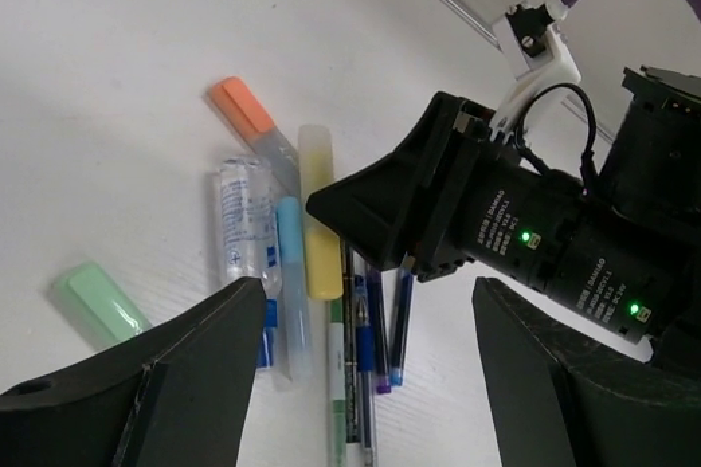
Along the approach vector, what's the offset from the TCP to the green pen seen at x=335, y=330?
(A) 0.08 m
(B) 0.04 m
(C) 0.02 m
(D) 0.01 m
Answer: (A) 0.08 m
How far does the arm still need to advance before the fingertips are even with the light blue tube seen at x=290, y=216?
(A) 0.55 m
(B) 0.22 m
(C) 0.35 m
(D) 0.14 m
Answer: (D) 0.14 m
So is the light blue tube seen at x=290, y=216 left of the fingers, or right of them?
(A) right
(B) left
Answer: (B) left
State the lateral offset of the orange highlighter seen at x=230, y=95 with respect to the gripper tips.
(A) right 0.10 m
(B) left 0.10 m
Answer: (B) left 0.10 m
remaining gripper advance to the orange highlighter seen at x=230, y=95?
(A) 0.10 m
(B) 0.20 m
Answer: (B) 0.20 m
Moving forward 0.03 m along where it's aimed, does the hand stay short of the green highlighter seen at x=90, y=297?
(A) Yes
(B) No
Answer: (A) Yes
